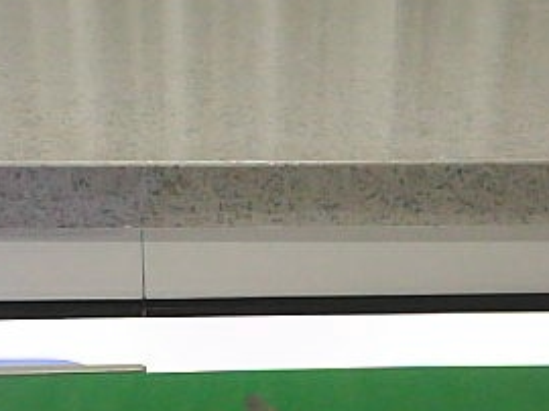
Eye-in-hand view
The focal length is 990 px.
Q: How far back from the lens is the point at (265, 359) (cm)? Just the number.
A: 53.7
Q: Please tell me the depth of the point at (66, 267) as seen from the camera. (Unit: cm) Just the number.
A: 57.1
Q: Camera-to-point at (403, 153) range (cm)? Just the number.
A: 57.0
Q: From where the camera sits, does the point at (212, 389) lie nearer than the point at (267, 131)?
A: yes
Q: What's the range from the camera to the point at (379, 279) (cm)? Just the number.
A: 58.8
